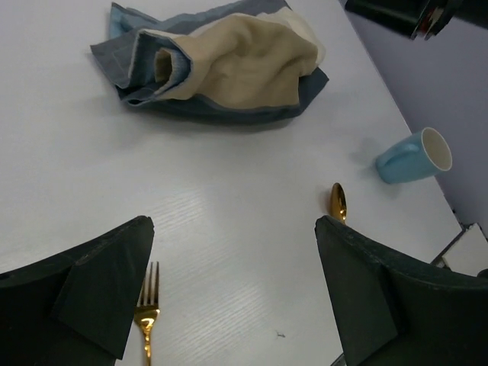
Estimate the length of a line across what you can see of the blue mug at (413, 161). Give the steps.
Real size ≈ 7.4 cm
Edge pixels: (403, 140), (422, 178)
Size in the image = √((422 − 403)² + (178 − 140)²) = 42 px
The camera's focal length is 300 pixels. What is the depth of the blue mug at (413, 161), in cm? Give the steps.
Depth = focal length × real size ÷ size in the image = 300 × 7.4 ÷ 42 = 52.9 cm
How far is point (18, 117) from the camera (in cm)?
29.4
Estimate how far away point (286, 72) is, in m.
0.38
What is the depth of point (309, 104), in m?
0.50
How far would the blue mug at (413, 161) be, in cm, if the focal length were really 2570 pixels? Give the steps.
Depth = focal length × real size ÷ size in the image = 2570 × 7.4 ÷ 42 = 452.8 cm
